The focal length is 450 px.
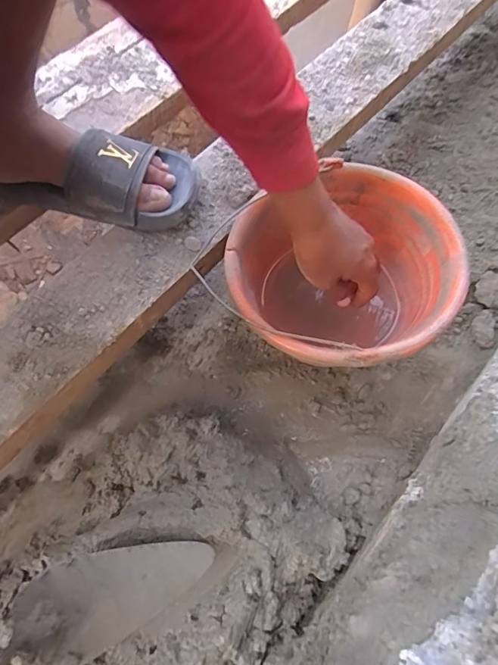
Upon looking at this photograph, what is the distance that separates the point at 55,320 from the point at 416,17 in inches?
24.55

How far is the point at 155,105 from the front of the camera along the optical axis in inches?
23.08

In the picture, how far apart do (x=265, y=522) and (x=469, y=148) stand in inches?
25.25

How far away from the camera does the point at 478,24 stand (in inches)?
33.91

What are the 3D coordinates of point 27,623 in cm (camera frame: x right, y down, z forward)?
(-19.0, 25.0, 39.1)

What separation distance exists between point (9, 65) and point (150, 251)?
0.653 feet

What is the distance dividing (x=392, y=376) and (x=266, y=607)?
30.8cm

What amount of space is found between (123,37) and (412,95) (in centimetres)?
48.8

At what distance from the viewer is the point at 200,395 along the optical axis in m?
0.582

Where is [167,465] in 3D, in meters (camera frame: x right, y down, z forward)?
(-0.089, 0.146, 0.498)

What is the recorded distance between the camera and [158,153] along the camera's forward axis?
52.0cm

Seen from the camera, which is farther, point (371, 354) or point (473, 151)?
point (473, 151)

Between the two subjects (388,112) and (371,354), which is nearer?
(371,354)

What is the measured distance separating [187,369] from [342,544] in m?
0.279

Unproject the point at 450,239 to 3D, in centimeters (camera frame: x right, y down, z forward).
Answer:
(21.3, -9.8, 48.1)

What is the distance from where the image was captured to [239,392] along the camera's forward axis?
0.580 metres

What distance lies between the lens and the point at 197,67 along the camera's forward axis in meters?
0.313

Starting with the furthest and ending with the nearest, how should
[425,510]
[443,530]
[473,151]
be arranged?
[473,151] → [425,510] → [443,530]

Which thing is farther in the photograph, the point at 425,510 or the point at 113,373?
the point at 113,373

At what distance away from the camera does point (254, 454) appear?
1.671 ft

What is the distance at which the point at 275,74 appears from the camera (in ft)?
1.046

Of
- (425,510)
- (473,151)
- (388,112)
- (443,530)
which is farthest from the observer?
(388,112)

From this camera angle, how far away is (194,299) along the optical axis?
64.1 cm
